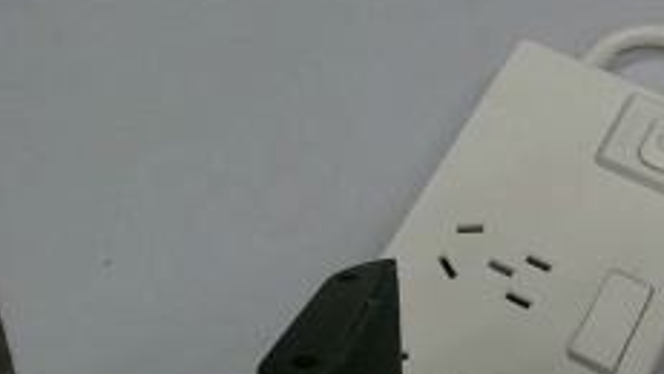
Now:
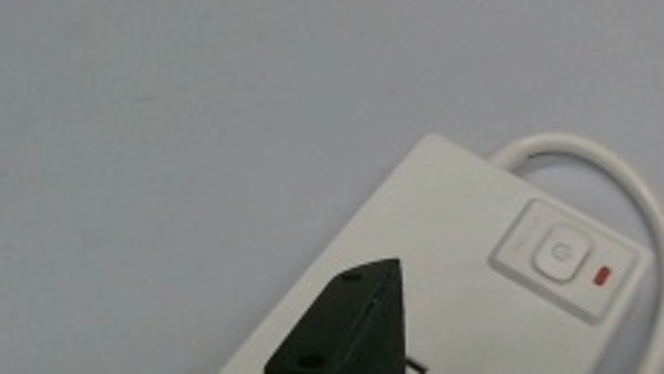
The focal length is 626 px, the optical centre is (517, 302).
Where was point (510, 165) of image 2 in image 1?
[602, 62]
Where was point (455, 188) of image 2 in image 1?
[554, 91]
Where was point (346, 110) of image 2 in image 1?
[431, 28]
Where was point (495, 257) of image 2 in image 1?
[602, 154]
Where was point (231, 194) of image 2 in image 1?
[337, 123]
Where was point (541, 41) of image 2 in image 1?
out of view
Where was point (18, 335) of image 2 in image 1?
[176, 271]
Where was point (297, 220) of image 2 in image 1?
[402, 141]
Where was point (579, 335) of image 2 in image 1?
out of view
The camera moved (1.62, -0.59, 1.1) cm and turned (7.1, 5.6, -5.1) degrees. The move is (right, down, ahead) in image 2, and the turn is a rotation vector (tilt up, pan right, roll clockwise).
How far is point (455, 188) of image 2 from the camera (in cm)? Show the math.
Same point in image 1: (554, 91)
Lens distortion: small
Without the rotation = (554, 91) rotated by (-7.1, -5.6, 5.1) degrees = (507, 176)
Disparity in x = 507 - 455 = 52 px
Pixels from centre = 507 - 517 = -10 px
Depth = (focal length * move right - pixels from centre * move ahead) / disparity = (626 * 1.62 - (-10) * 1.1) / 52 = (1014.12 - (-11)) / 52 = 1025.12 / 52 = 19.7 cm
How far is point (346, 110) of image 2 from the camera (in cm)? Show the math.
Same point in image 1: (431, 28)
Lens distortion: small
Without the rotation = (431, 28) rotated by (-7.1, -5.6, 5.1) degrees = (394, 104)
Disparity in x = 394 - 346 = 48 px
Pixels from centre = 394 - 517 = -123 px
Depth = (focal length * move right - pixels from centre * move ahead) / disparity = (626 * 1.62 - (-123) * 1.1) / 48 = (1014.12 - (-135.3)) / 48 = 1149.42 / 48 = 23.9 cm
